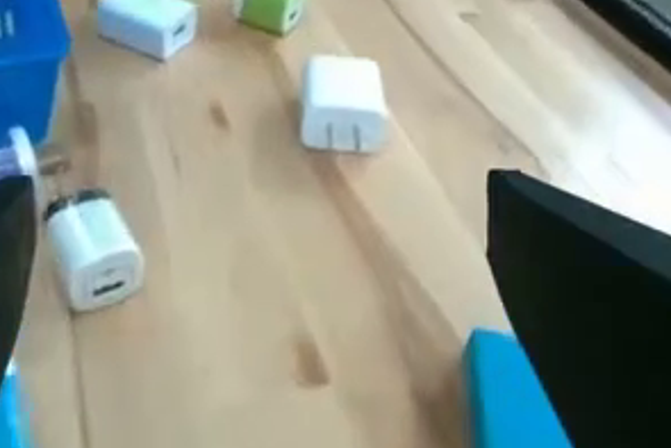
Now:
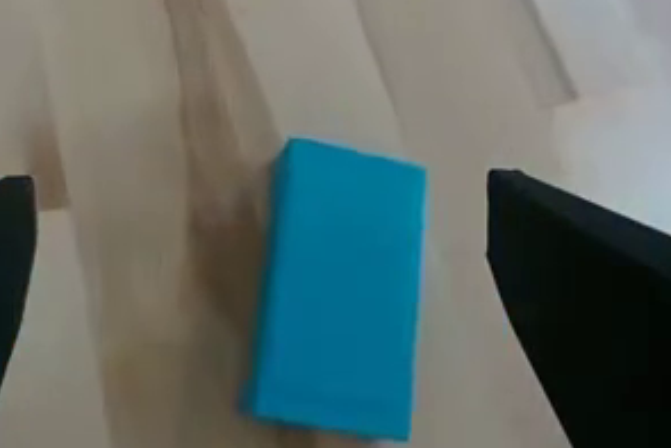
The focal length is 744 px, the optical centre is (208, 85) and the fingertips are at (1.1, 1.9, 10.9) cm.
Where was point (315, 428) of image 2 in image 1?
out of view
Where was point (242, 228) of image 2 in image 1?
[450, 401]
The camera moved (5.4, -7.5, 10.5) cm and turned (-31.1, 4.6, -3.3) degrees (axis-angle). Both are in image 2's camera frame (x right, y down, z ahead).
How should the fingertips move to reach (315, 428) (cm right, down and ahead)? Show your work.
In image 1: out of view, so can't triangulate
Estimated depth ≈ 16.1 cm
Right of the camera = (x - centre x) * depth / focal length = (315 - 208) * 16.1 / 744 = 2.3 cm
Down from the camera = (y - centre y) * depth / focal length = (428 - 85) * 16.1 / 744 = 7.4 cm
Offset = (right, down, depth) - fingertips = (2.3, 7.4, 16.1) - (1.1, 1.9, 10.9) = (1.2, 5.5, 5.2) cm
Between the fingers? no
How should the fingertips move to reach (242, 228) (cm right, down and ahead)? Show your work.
In image 1: (450, 401)
Lens distortion: small
Without the rotation = (450, 401) rotated by (31.1, -4.6, 3.3) degrees = (364, -12)
Parallax in y = -12 - 228 = -240 px
Pixels from centre = -12 - 85 = -97 px
Depth = (focal length * move down - pixels from centre * move ahead) / parallax = (744 * (-7.5) - (-97) * 10.5) / (-240) = (-5580 - (-1018.5)) / (-240) = -4561.5 / (-240) = 19.0 cm
Right of the camera = (x - centre x) * depth / focal length = (242 - 208) * 19.0 / 744 = 0.9 cm
Down from the camera = (y - centre y) * depth / focal length = (228 - 85) * 19.0 / 744 = 3.7 cm
Offset = (right, down, depth) - fingertips = (0.9, 3.7, 19.0) - (1.1, 1.9, 10.9) = (-0.2, 1.8, 8.1) cm
Between the fingers? no
